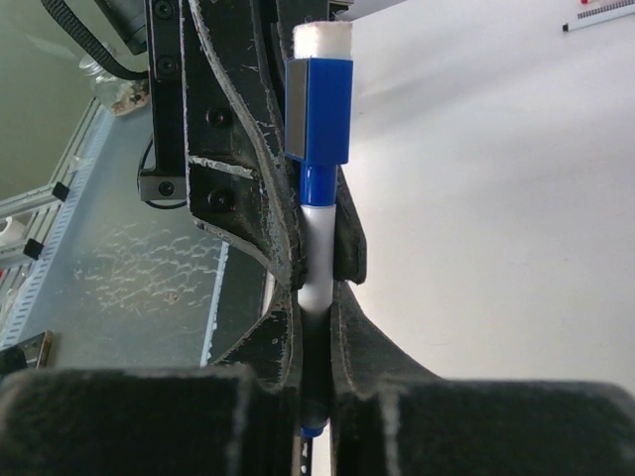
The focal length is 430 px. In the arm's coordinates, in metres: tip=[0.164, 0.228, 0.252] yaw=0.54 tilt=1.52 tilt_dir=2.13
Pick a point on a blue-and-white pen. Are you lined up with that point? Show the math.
Blue-and-white pen: at (317, 88)
Spot straight below the gripper: (318, 286)
Offset right in the picture: about 0.029 m
Offset up in the picture: about 0.006 m
Picture right, in the arm's axes = (cos(yaw), sin(yaw)) = (cos(0.54), sin(0.54)) = (0.858, 0.514)
Picture up, in the arm's axes = (-sin(yaw), cos(yaw)) = (-0.514, 0.858)
Move = offset right * picture right + offset up * picture up = 0.029 * (0.858, 0.514) + 0.006 * (-0.514, 0.858) = (0.022, 0.020) m
New position = tip + move = (0.164, 0.228) + (0.022, 0.020) = (0.186, 0.248) m
Length of the move = sqrt(0.022^2 + 0.020^2) = 0.030 m
Lined up (within 0.02 m)? 0.030 >= 0.02, so no
